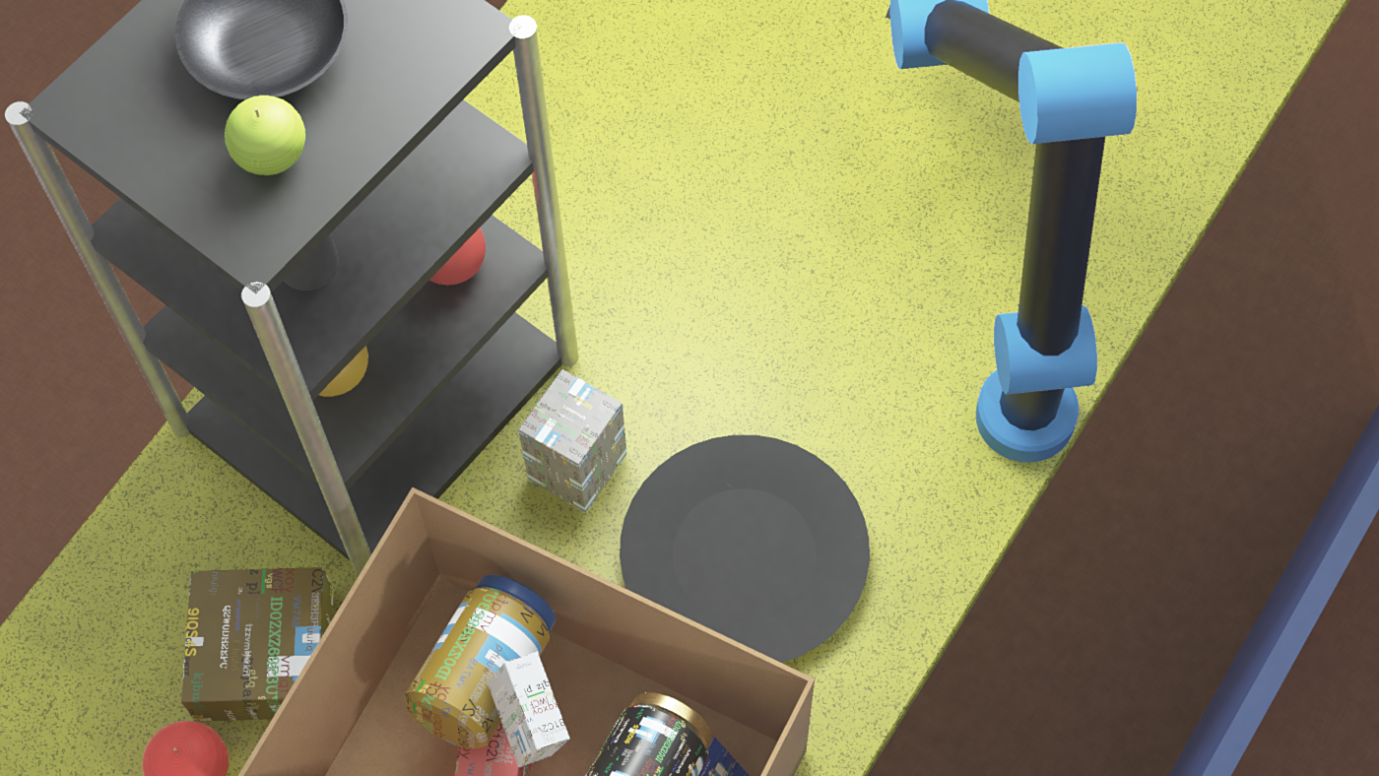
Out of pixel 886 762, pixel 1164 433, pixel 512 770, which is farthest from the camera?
pixel 1164 433

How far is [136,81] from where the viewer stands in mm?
1778

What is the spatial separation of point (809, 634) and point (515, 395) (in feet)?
1.27

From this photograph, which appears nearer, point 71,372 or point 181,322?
point 181,322

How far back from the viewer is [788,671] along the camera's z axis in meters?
1.96

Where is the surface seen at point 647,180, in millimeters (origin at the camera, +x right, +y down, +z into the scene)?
(-45, -222, 2421)

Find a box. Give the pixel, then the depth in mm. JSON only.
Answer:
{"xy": [528, 709], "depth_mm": 1927}

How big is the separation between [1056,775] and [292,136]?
1755 mm

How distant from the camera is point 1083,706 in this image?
3133 millimetres

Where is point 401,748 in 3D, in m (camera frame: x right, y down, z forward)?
(-0.274, 0.343, 2.154)

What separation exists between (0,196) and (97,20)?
1.132 feet

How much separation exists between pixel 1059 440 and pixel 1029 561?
1.00 m

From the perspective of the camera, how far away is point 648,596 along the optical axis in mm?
2203

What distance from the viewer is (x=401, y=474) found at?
7.418 feet

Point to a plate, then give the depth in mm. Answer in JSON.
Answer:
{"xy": [749, 543], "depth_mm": 2238}

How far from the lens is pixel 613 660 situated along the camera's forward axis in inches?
86.00

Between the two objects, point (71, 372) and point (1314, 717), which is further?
point (71, 372)

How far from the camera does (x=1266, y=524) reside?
10.648 feet

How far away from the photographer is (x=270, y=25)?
1794mm
